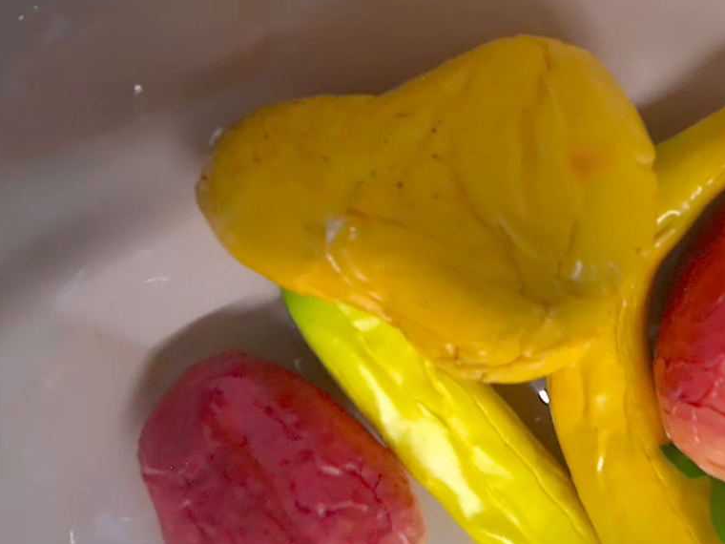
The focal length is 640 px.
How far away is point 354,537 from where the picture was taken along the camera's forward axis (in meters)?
0.143

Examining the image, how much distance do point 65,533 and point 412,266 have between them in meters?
0.094

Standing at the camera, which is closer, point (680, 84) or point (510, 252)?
point (510, 252)

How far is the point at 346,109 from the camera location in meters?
0.120

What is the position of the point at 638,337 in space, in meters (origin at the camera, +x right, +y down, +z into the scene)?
(0.068, 0.015, 0.148)

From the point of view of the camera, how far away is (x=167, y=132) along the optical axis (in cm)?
13.8

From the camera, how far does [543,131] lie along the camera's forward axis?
0.354 ft

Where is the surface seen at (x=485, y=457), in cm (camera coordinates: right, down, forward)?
(3.2, 4.3, 15.9)

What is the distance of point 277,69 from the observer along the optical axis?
13.8cm

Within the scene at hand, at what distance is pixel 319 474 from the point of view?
146mm

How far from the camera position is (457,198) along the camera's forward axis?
10.9 cm

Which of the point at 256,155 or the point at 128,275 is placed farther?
the point at 128,275

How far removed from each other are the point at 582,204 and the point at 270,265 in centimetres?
5.7

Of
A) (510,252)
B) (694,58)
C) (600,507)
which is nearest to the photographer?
(510,252)

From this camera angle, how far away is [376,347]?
0.489 feet

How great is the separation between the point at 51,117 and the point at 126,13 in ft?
0.073

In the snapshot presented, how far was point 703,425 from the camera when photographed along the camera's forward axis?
133mm

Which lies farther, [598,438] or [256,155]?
[598,438]

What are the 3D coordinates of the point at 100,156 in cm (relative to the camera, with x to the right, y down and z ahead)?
(-4.7, -2.1, 13.4)

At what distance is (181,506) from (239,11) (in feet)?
0.304

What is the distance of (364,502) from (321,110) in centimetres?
8.0

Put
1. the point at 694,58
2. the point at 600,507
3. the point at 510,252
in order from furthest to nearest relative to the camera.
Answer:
the point at 600,507, the point at 694,58, the point at 510,252

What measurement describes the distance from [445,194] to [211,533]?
8.1 centimetres
